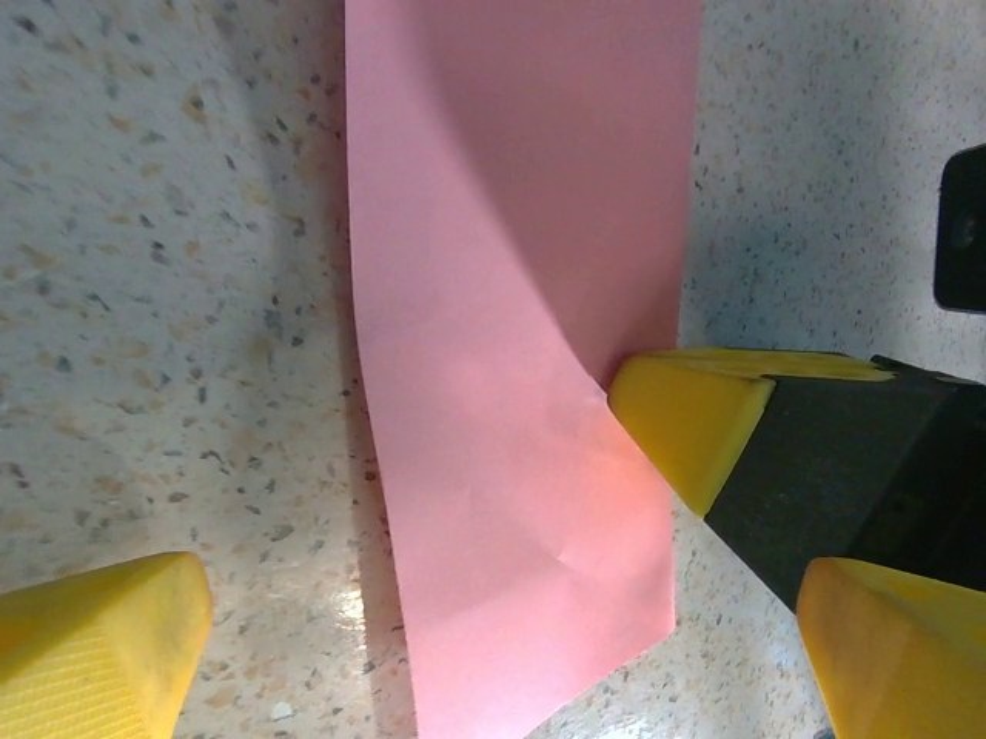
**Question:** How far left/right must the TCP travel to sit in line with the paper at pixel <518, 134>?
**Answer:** Right: 0.3 cm

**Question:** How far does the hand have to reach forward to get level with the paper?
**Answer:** About 7.9 cm

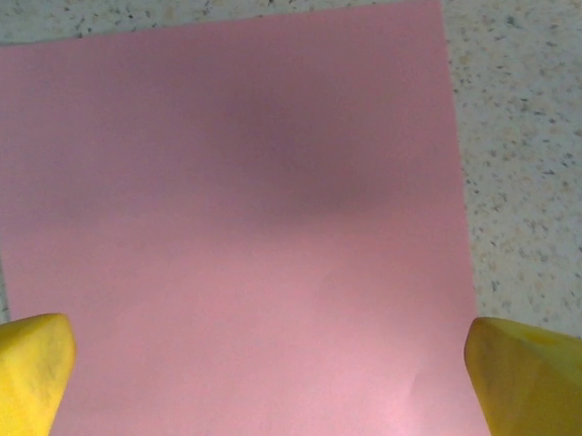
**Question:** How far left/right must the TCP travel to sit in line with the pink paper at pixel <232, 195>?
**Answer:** Left: 1.5 cm

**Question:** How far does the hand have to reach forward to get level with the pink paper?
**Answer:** About 7.8 cm

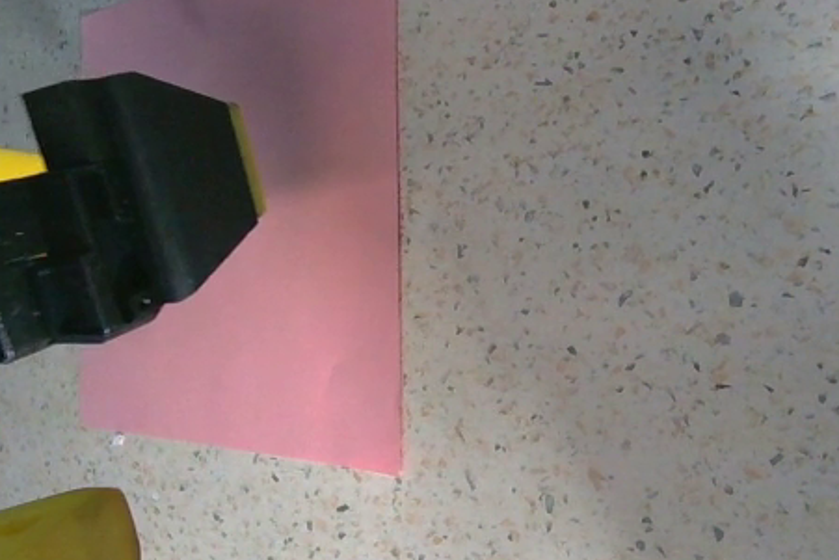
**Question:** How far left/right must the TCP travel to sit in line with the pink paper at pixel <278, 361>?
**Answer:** Left: 7.6 cm

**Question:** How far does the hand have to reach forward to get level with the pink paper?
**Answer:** About 15.2 cm

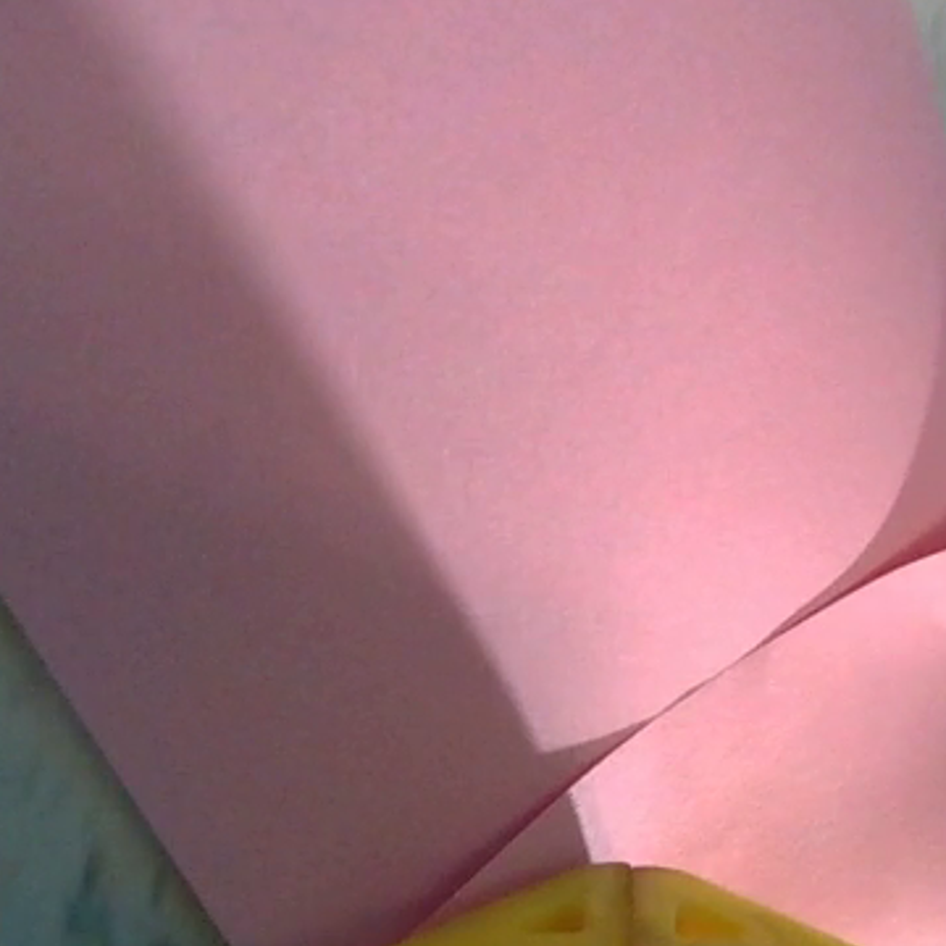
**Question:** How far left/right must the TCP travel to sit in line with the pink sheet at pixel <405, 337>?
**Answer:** Left: 1.8 cm

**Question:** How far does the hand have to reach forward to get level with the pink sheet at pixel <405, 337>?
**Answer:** About 1.4 cm

